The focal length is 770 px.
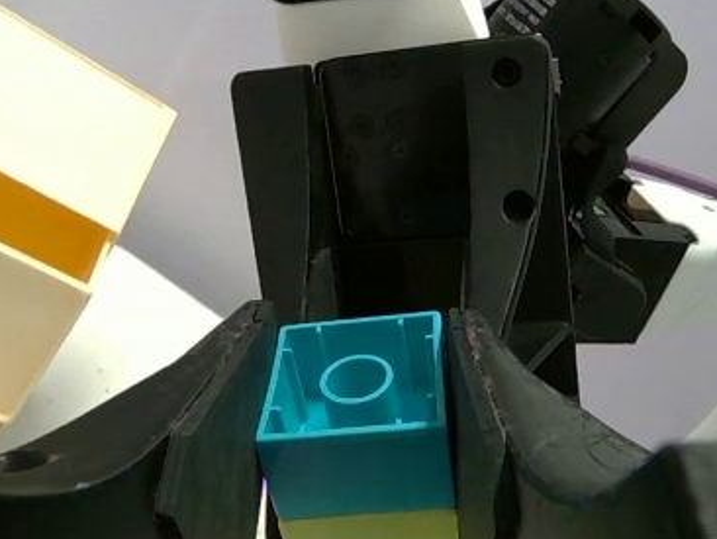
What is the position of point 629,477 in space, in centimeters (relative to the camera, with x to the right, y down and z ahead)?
(1.4, 1.1, 4.0)

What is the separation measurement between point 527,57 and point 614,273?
0.464ft

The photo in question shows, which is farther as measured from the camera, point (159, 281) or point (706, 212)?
point (159, 281)

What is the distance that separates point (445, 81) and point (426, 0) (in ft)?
0.08

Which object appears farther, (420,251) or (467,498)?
(420,251)

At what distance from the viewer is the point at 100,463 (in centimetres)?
7.5

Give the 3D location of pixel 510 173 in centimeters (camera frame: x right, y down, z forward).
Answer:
(3.6, -2.3, 18.0)

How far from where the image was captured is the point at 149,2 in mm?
764

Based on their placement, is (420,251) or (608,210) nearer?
(420,251)

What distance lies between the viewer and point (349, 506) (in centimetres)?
13.0

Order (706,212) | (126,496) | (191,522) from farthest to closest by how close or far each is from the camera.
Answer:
(706,212) → (191,522) → (126,496)

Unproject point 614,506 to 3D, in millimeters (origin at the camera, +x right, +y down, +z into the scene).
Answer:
(14, 13, 42)

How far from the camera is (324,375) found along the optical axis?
0.13 meters

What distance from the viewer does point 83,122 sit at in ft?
1.32

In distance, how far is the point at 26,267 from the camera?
291mm

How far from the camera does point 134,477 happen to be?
7.2cm

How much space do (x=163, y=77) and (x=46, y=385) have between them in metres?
0.35

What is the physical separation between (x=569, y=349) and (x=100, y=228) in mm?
221

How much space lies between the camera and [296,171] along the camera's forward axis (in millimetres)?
195

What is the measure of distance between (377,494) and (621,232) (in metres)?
0.21

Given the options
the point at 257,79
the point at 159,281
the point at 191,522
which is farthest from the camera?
the point at 159,281

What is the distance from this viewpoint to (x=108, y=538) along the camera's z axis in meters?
0.07
